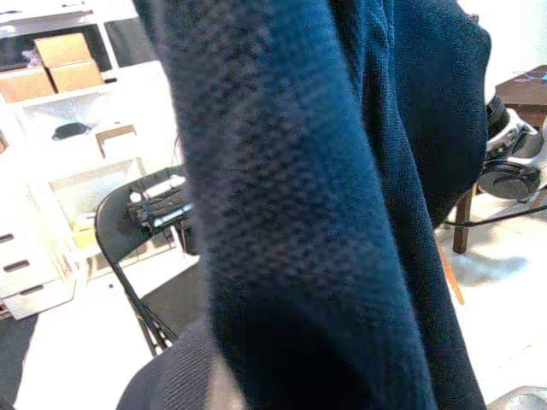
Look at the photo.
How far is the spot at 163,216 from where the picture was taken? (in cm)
106.8 cm or so.
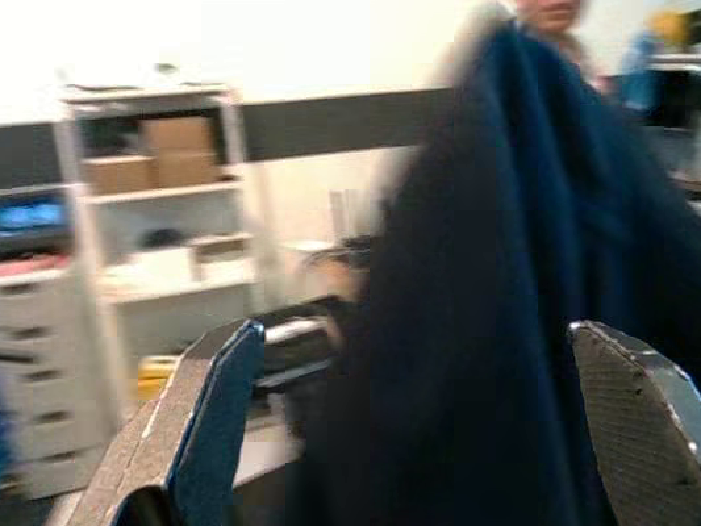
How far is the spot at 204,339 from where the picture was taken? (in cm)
9.7 cm or so.
